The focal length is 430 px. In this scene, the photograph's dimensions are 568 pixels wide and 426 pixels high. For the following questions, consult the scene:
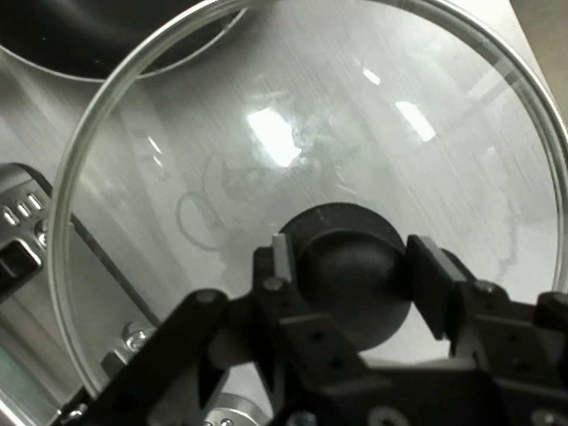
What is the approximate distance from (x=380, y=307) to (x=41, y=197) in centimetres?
37.2

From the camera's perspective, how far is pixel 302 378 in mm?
87

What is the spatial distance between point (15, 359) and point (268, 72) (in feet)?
1.02

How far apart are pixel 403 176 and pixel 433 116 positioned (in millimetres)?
56

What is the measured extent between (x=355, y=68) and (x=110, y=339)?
12.58 inches

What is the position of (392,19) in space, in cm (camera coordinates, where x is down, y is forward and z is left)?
(-15.5, 35.2, -8.7)

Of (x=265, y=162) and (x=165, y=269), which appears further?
(x=165, y=269)

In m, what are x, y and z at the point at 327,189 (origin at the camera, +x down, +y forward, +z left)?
(-0.022, 0.403, -0.040)

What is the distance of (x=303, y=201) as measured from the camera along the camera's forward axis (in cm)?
40.9

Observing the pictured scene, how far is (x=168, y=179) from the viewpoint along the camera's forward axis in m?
0.41

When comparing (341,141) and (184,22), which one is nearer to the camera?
(184,22)

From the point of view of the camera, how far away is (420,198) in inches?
15.66

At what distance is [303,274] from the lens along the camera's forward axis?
15.7cm

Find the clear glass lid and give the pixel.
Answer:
[312,172]

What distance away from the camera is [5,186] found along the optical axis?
38.3 cm

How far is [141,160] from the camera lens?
40.8 cm

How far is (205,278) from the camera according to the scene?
446 millimetres

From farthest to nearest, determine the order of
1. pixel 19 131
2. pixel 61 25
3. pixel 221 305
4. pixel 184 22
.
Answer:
pixel 19 131
pixel 61 25
pixel 184 22
pixel 221 305
